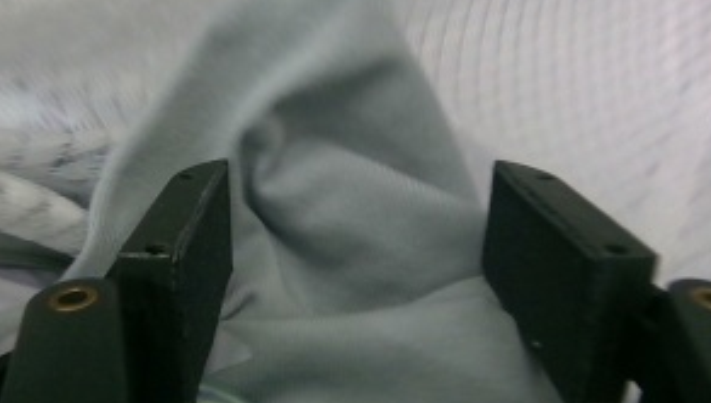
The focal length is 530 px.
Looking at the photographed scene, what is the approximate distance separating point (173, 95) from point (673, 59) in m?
0.167

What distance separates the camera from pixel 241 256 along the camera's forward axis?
0.118 meters

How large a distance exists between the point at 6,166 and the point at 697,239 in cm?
18.9

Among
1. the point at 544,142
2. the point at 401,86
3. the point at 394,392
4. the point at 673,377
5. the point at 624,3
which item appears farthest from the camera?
the point at 624,3

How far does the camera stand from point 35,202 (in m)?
0.117

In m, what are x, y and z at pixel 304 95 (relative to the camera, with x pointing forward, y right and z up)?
(0.128, -0.013, 0.026)

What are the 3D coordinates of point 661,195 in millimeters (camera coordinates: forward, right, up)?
(160, 88, 2)

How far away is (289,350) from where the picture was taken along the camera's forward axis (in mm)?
95

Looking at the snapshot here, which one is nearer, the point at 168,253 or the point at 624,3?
the point at 168,253

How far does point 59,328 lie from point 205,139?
2.91 inches

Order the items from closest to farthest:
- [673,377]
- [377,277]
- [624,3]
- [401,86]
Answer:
[673,377] → [377,277] → [401,86] → [624,3]

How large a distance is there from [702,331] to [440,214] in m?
0.058

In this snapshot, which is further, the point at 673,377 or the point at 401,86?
the point at 401,86

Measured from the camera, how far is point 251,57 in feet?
0.445

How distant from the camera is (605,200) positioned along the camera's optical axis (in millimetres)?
158

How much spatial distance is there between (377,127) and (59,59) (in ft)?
0.374

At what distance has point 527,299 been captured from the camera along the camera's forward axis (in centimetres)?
9.2

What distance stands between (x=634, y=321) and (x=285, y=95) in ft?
0.280

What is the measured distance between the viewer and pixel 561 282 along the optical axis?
82 mm

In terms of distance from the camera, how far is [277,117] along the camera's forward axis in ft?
0.420

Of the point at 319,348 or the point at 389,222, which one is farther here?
the point at 389,222

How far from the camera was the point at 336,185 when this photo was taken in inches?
4.82

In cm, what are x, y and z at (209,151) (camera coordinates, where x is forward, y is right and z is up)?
(12.6, -3.6, 1.2)
